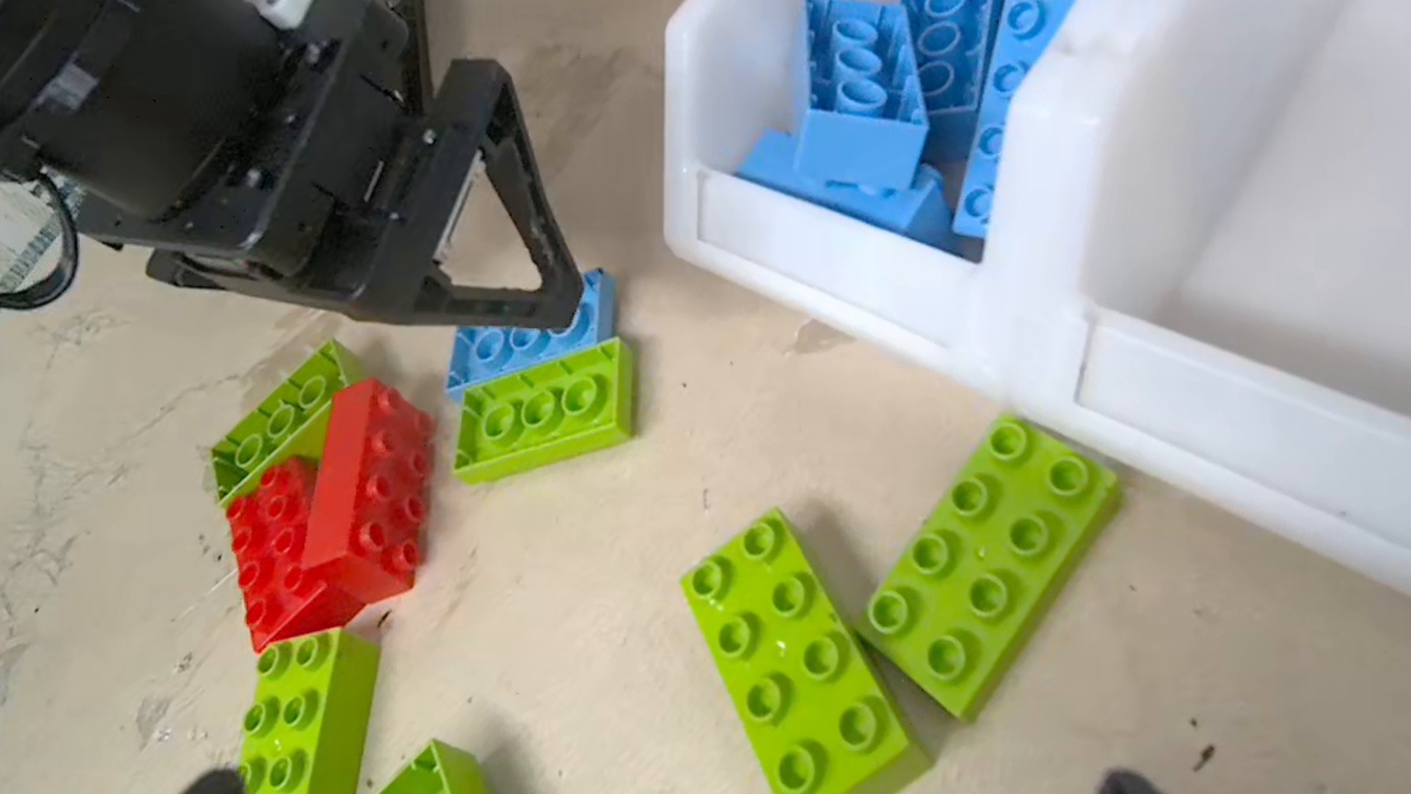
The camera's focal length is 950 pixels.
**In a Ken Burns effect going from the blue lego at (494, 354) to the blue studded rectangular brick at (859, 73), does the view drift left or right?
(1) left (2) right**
2

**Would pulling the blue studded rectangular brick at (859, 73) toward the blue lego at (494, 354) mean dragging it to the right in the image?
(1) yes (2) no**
2

